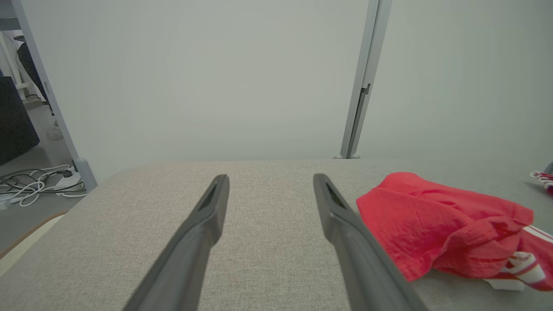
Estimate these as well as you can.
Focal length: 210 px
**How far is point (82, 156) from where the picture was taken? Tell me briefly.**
From the lens, point (82, 156) is about 29.4 in away.

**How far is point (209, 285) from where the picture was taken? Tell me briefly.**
From the lens, point (209, 285) is about 8.8 in away.

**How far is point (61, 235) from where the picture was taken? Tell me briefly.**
From the lens, point (61, 235) is about 11.3 in away.

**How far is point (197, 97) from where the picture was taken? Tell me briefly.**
From the lens, point (197, 97) is about 26.7 in away.

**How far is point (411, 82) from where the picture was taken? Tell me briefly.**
From the lens, point (411, 82) is about 28.0 in away.

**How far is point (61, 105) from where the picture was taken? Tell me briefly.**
From the lens, point (61, 105) is about 25.7 in away.

